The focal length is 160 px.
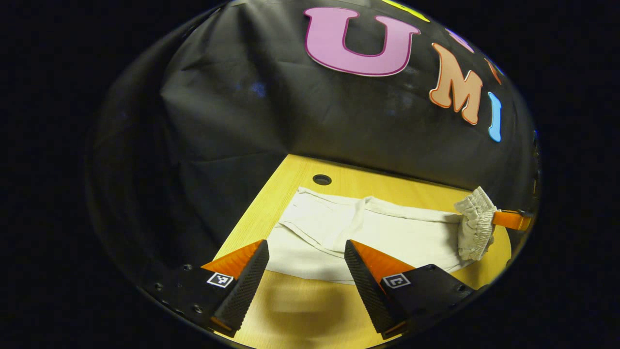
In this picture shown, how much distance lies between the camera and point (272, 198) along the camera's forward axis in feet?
1.109

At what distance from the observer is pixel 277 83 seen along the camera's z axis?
35.2 centimetres

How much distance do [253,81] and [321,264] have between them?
20.26 inches

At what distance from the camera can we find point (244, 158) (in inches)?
18.32

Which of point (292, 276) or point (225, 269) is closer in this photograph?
point (225, 269)

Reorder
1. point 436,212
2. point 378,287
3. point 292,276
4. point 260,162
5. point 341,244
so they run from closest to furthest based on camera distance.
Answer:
point 378,287 < point 292,276 < point 341,244 < point 436,212 < point 260,162

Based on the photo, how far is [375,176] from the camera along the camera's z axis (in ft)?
1.566

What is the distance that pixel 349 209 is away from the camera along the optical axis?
0.325 m

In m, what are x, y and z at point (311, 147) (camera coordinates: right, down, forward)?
(0.005, -0.112, 0.491)

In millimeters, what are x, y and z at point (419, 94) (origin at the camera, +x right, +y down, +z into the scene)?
(307, -264, 293)

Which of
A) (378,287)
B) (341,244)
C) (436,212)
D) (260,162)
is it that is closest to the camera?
(378,287)

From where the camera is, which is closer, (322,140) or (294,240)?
(294,240)

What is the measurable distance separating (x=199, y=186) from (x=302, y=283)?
434 mm

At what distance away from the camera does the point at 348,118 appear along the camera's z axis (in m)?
0.399

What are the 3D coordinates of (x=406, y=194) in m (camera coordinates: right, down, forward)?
(0.295, 0.058, 0.406)

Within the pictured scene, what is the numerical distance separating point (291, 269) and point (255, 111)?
1.473 feet

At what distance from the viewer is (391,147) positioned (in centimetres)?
43.1

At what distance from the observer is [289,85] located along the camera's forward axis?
1.165ft

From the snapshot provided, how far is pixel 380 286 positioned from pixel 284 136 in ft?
1.602

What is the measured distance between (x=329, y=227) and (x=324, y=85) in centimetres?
39.1

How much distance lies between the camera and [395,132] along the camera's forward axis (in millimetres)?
395

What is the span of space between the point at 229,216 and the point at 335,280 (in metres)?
0.407
